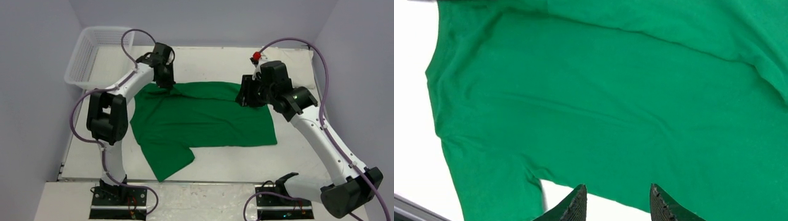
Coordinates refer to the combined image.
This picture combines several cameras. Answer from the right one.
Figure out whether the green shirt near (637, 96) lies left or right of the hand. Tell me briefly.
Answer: Right, no doubt.
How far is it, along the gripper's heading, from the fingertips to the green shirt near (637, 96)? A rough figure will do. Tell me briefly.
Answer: 208mm or so.
